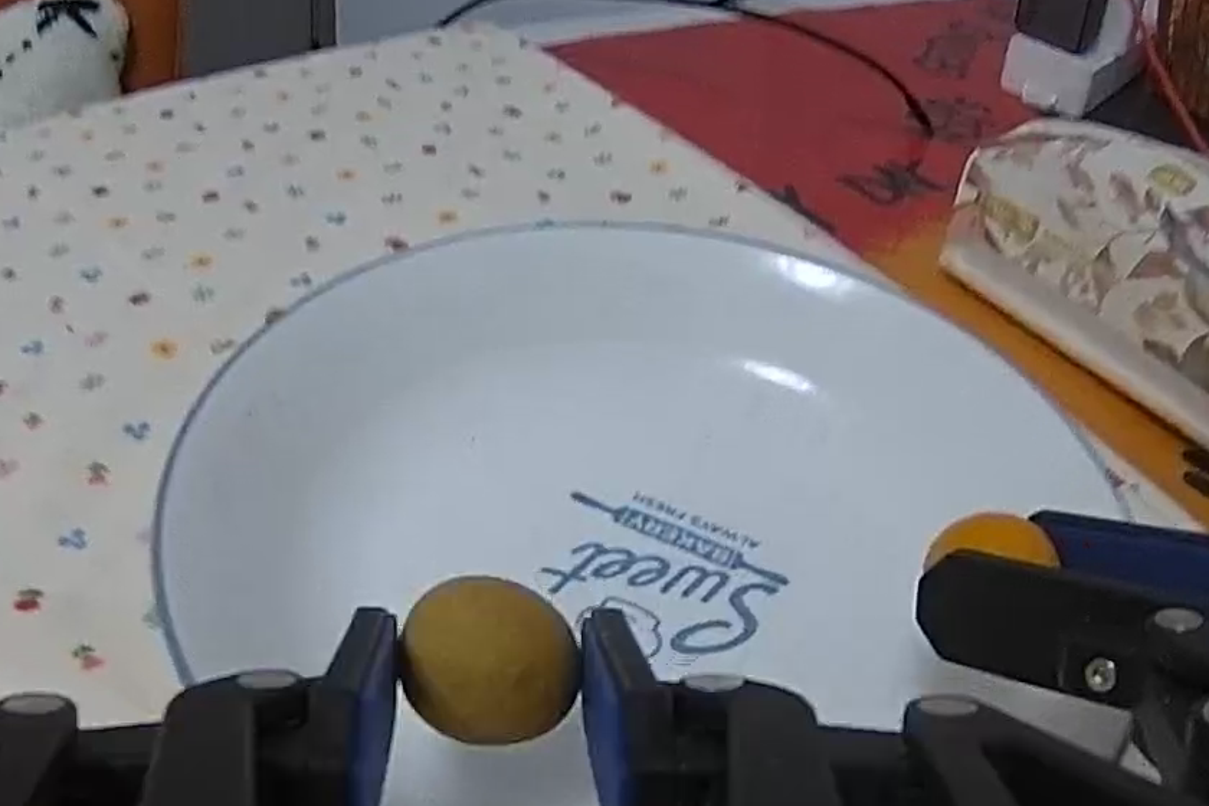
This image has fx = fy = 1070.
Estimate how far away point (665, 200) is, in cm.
39.5
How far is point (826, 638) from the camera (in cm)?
22.7
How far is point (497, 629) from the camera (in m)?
0.14
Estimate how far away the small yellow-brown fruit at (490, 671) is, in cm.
15.1
